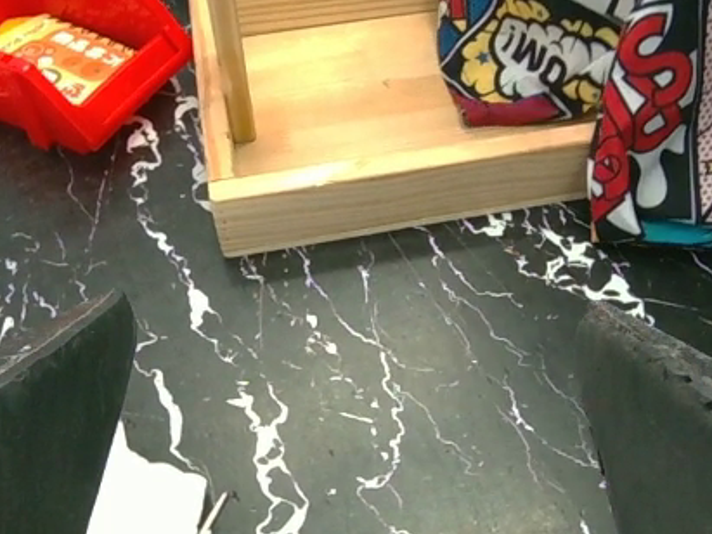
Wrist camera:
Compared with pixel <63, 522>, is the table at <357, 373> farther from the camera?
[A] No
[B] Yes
[B]

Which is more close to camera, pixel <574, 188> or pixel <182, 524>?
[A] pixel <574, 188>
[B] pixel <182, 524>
[B]

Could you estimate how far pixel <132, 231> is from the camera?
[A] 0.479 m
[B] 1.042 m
[A]

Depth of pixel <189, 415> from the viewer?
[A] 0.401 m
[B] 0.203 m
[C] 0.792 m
[A]

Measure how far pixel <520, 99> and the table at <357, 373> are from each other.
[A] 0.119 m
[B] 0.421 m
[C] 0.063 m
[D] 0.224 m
[D]

